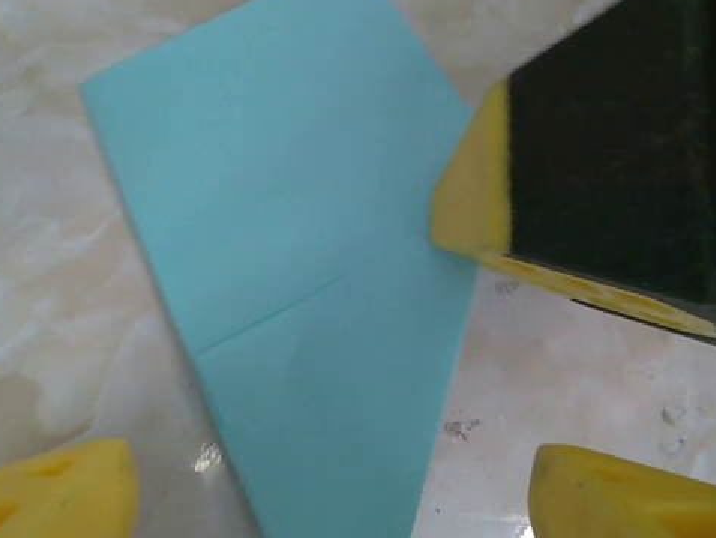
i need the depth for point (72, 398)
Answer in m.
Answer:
0.150 m
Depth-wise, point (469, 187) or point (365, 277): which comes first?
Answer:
Point (469, 187)
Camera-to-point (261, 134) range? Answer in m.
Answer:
0.193 m
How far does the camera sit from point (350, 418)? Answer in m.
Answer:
0.159 m
